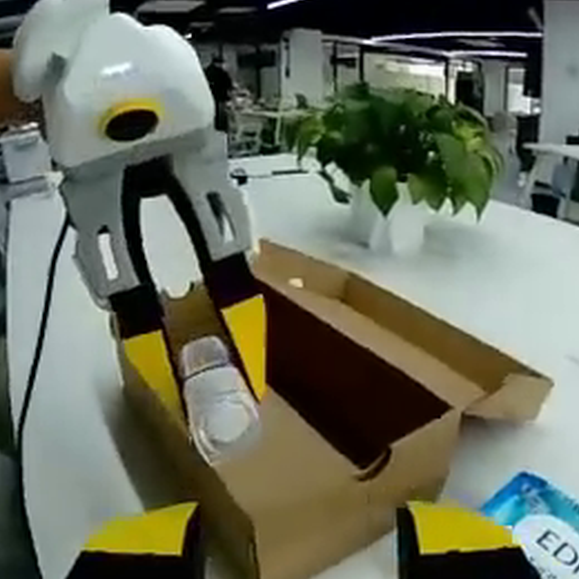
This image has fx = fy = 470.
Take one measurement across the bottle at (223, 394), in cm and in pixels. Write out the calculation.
Actual size ~ 2.7 cm
Edges: (187, 410), (246, 385)
Apparent size = sqrt((246 - 187)**2 + (410 - 385)**2) = 64 px
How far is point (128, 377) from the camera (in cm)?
41.6
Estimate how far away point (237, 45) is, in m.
6.04
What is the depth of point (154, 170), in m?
0.22
